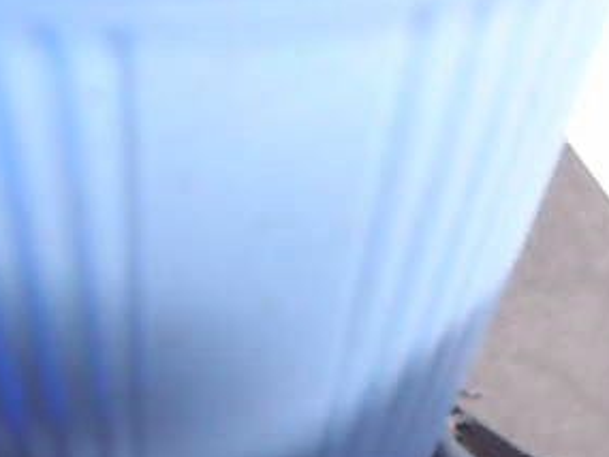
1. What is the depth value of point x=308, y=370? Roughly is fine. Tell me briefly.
Along the camera's viewing axis, point x=308, y=370 is 73 mm out.
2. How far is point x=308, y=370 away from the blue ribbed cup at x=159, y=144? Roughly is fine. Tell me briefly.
Taking depth into account, point x=308, y=370 and the blue ribbed cup at x=159, y=144 are 25 mm apart.
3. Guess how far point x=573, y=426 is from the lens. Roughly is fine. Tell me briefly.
The distance from the camera to point x=573, y=426 is 648 mm.
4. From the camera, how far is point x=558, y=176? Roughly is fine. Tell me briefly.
Measured from the camera, point x=558, y=176 is 750 mm away.
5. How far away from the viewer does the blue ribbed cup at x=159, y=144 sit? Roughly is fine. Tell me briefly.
The distance between the lens and the blue ribbed cup at x=159, y=144 is 55 mm.
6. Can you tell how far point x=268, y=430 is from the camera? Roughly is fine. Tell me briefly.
Point x=268, y=430 lies at roughly 76 mm from the camera.
